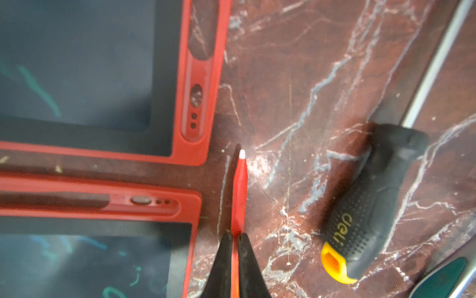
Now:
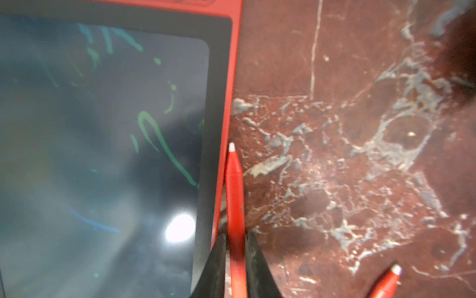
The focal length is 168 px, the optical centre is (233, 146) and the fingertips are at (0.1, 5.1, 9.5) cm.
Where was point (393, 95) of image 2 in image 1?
[276, 246]
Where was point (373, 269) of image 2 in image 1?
out of view
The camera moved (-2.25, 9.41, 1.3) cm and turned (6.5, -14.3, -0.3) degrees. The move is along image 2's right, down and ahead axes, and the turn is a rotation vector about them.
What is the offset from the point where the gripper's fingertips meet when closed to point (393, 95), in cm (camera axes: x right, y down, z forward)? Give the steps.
Match in image 1: (276, 246)
Lens distortion: small
Corrected for the turn = (276, 246) rotated by (-6.5, 14.3, 0.3) degrees = (330, 288)
Parallax in y = 288 - 95 = 193 px
Pixels from centre = 288 - 146 = 142 px
Depth = (focal length · move down - pixels from centre · move ahead) / parallax = (168 · 9.41 - 142 · 1.3) / 193 = (1580.88 - 184.6) / 193 = 1396.28 / 193 = 7.2 cm
Right of the camera ≈ 6.9 cm
Down from the camera ≈ -2.0 cm
Offset = (right, down, depth) - fingertips = (6.9, -2.0, 7.2) - (0.1, 5.1, 9.5) = (6.8, -7.1, -2.3) cm
If I closed now, would that point be between the fingertips? no
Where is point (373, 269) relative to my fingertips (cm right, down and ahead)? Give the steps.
Match in image 1: out of view, so can't triangulate
Estimated depth ≈ 9.7 cm
Right of the camera ≈ 8.1 cm
Down from the camera ≈ 6.6 cm
Offset = (right, down, depth) - fingertips = (8.1, 6.6, 9.7) - (0.1, 5.1, 9.5) = (8.0, 1.5, 0.2) cm
If I closed now, would that point be between the fingertips? no
